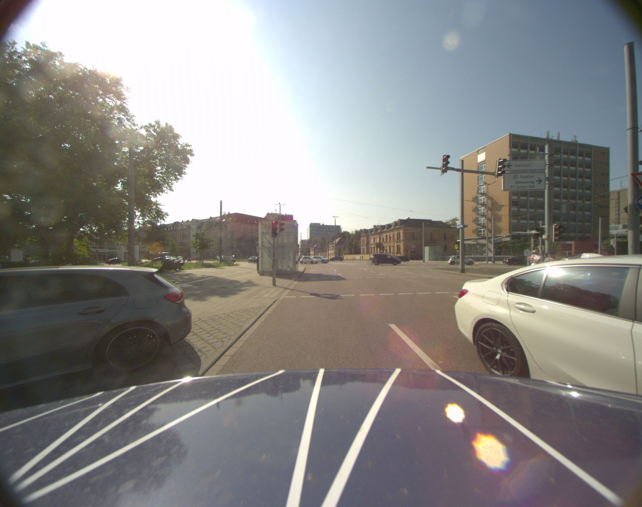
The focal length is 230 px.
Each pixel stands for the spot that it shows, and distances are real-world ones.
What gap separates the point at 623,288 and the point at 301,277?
14.9 m

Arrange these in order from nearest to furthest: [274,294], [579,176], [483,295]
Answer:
[483,295] < [274,294] < [579,176]

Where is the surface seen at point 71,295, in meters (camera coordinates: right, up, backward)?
(-2.98, -0.47, -2.68)

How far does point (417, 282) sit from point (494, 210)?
7963cm

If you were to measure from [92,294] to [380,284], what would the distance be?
35.0 feet

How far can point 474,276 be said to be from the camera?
3.17 m

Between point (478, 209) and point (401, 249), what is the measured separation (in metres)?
29.6

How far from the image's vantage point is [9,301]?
2.39 metres

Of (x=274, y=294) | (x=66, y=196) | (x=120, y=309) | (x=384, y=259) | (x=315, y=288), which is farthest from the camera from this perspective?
(x=384, y=259)

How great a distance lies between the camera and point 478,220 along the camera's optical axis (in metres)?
77.8

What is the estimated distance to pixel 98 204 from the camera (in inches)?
734

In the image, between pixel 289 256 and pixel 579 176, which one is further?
pixel 579 176

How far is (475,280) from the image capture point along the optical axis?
3.08 metres

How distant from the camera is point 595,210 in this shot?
250 ft

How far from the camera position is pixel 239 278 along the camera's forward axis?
1625 cm

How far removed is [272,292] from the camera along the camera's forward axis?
10.1 meters

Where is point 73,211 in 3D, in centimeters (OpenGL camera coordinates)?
(-1745, 313, -1584)

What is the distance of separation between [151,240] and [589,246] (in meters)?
93.2

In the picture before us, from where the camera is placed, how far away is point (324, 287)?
11310 mm

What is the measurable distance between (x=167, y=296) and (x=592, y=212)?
11912 cm

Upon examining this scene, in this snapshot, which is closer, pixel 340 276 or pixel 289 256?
pixel 340 276

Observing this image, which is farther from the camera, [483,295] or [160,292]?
[160,292]

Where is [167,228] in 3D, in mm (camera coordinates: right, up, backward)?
(-14647, 2589, -21386)
